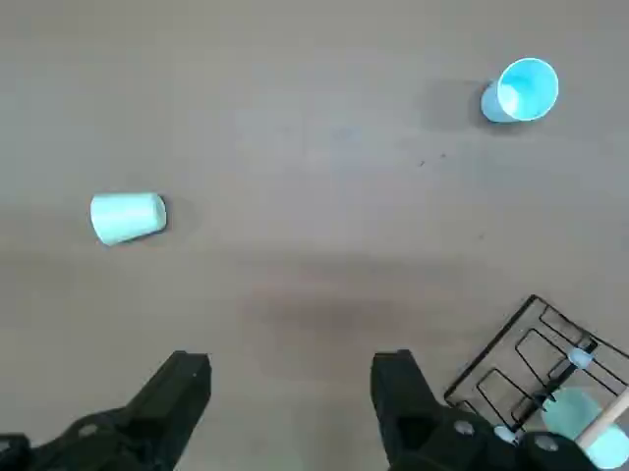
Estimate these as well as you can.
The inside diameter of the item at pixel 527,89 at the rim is 67 mm.
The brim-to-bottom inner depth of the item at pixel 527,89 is 72 mm.
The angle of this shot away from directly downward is 8°.
